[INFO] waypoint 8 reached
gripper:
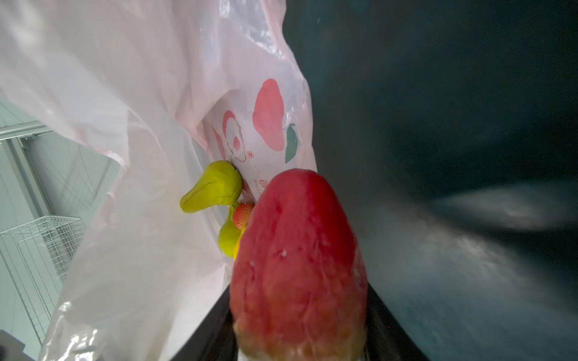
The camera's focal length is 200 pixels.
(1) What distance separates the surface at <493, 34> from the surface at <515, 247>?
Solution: 7 centimeters
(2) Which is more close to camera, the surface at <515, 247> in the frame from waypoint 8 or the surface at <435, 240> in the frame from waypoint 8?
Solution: the surface at <515, 247> in the frame from waypoint 8
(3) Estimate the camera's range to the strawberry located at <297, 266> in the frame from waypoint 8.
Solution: 7 centimeters
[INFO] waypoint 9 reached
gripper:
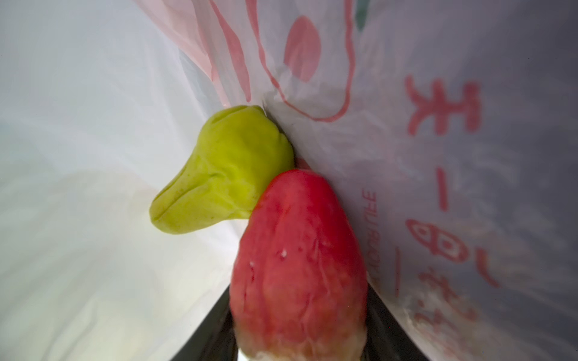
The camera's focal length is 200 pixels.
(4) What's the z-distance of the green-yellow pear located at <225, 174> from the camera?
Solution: 10 centimeters
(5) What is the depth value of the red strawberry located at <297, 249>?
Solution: 7 centimeters
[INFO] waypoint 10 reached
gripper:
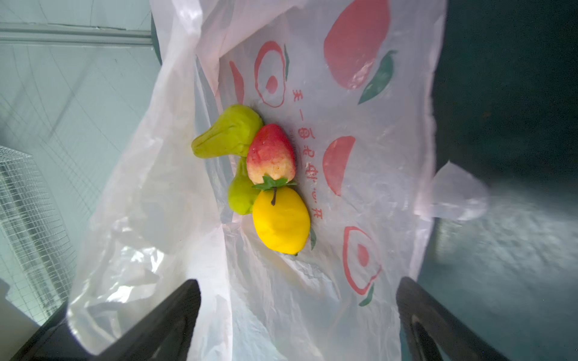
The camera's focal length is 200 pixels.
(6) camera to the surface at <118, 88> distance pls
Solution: 58 centimeters
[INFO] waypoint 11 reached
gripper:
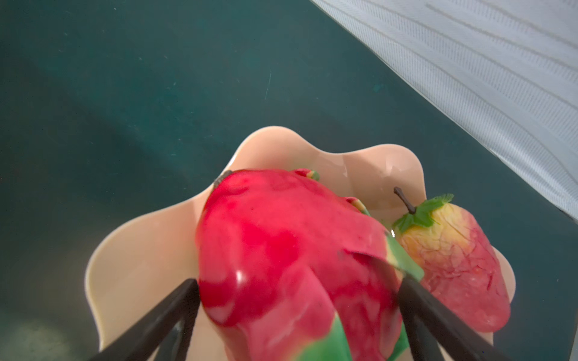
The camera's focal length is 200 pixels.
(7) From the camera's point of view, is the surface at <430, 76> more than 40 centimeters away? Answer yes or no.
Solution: no
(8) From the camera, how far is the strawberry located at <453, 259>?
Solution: 11 centimeters
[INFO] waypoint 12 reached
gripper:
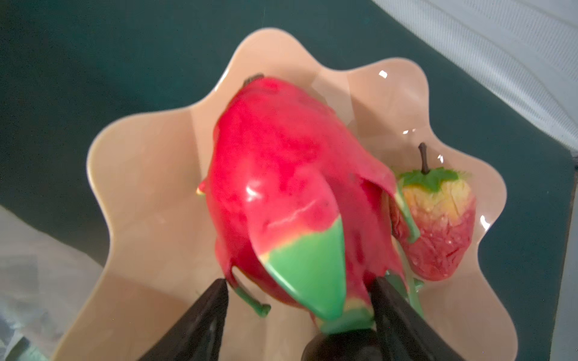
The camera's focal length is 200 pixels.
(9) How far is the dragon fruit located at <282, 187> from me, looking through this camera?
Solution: 7 centimeters
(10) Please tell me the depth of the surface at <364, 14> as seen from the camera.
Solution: 22 centimeters
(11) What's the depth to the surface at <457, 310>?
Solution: 16 centimeters
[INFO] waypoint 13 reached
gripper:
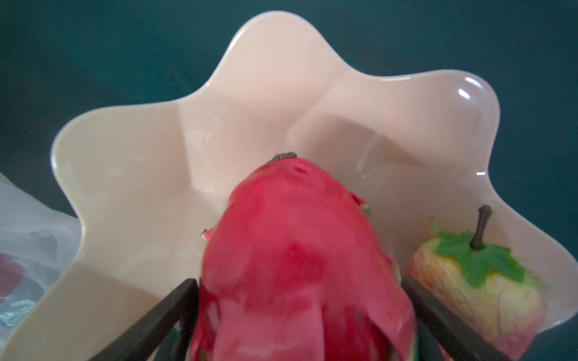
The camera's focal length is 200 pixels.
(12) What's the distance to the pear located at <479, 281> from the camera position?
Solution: 11 centimeters
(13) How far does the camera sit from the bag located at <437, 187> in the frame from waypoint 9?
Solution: 5 centimeters
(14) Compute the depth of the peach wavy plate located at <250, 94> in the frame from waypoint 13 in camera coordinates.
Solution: 14 centimeters
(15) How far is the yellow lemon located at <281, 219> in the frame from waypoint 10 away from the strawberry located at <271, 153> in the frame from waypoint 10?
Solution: 7 centimeters
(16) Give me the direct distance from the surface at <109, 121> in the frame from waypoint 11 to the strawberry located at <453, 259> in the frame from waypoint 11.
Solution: 25 centimeters
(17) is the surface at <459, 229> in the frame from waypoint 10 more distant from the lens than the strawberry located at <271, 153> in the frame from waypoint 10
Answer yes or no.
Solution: no
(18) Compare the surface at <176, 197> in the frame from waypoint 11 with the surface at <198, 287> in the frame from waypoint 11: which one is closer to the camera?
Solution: the surface at <198, 287> in the frame from waypoint 11
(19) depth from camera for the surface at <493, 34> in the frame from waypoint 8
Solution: 6 centimeters
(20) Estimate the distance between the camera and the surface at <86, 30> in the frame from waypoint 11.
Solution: 16 centimeters
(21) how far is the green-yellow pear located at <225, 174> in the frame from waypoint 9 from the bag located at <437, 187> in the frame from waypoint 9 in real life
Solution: 9 centimeters
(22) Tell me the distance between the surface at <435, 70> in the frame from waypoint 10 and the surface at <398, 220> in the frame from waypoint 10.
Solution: 10 centimeters
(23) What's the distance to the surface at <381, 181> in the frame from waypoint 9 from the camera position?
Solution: 6 centimeters
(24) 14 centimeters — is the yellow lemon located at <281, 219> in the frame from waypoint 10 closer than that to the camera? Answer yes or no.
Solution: no
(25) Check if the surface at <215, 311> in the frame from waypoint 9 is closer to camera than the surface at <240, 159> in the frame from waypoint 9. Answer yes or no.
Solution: yes
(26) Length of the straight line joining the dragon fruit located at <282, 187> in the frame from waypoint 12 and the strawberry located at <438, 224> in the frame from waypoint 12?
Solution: 12 centimeters
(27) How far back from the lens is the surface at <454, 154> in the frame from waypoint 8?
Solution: 8 centimeters
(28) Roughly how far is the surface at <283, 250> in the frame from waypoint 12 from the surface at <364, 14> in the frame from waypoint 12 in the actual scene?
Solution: 26 centimeters
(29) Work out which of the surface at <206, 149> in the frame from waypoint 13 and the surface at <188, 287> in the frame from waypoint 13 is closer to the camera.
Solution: the surface at <188, 287> in the frame from waypoint 13
